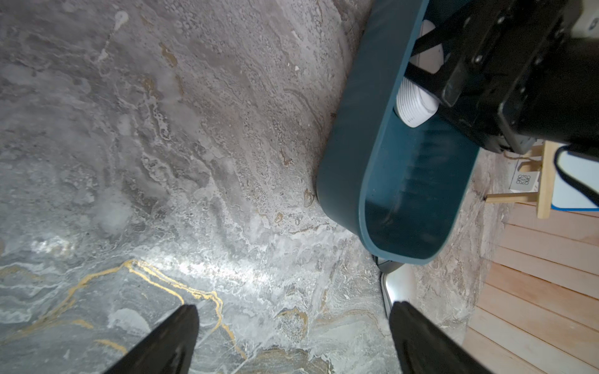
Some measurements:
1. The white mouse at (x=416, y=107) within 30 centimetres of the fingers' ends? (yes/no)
Yes
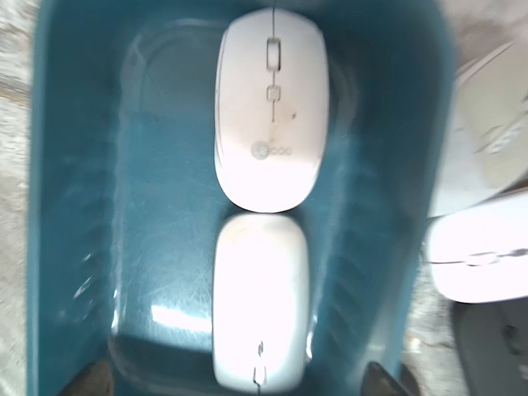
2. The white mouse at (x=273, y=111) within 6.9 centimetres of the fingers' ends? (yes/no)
No
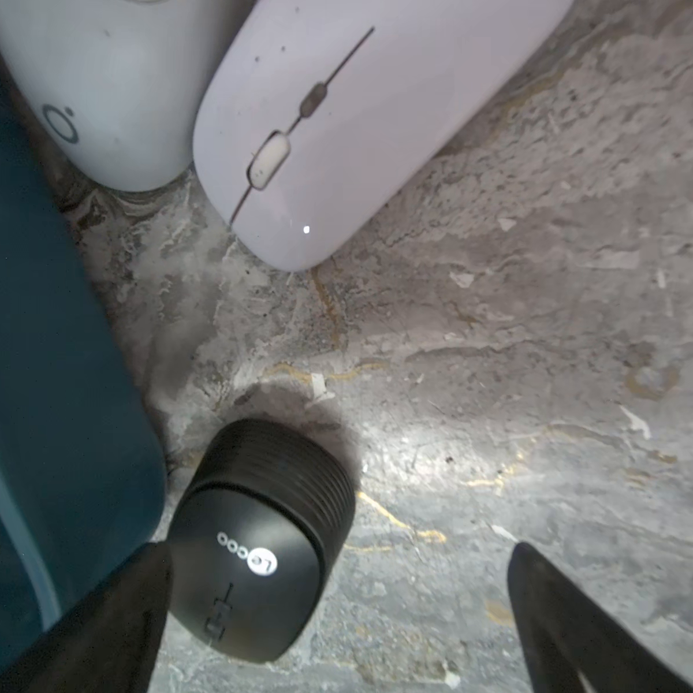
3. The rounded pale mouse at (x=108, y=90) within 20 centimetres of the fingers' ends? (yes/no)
Yes
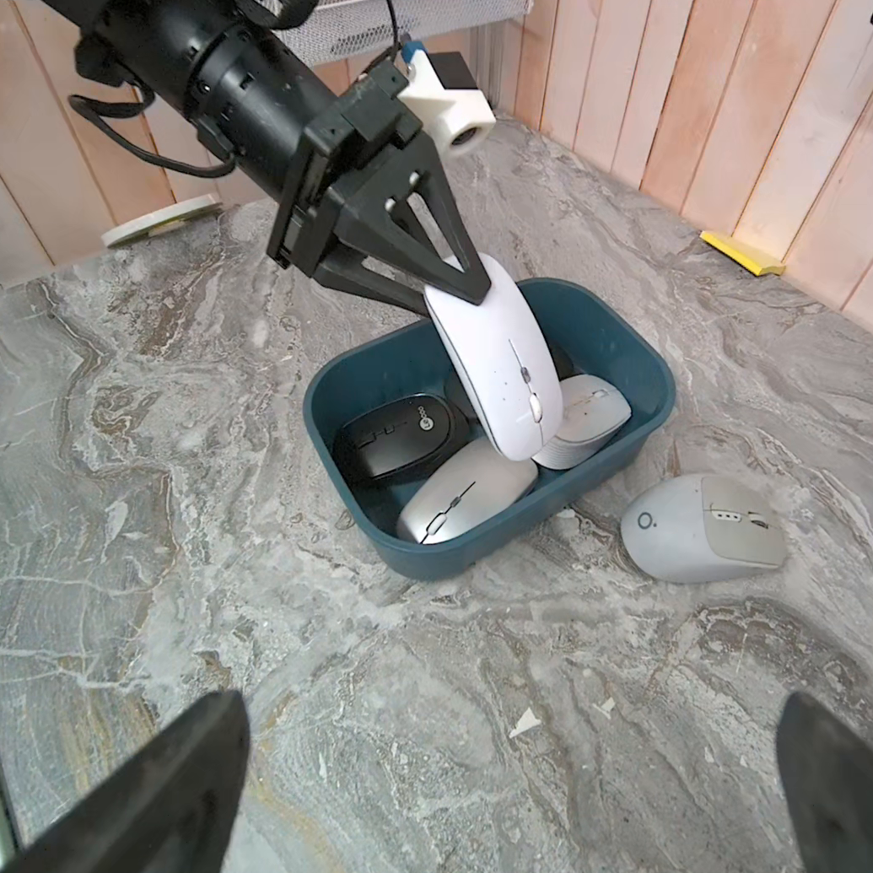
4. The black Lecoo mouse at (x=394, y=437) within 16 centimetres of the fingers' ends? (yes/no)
No
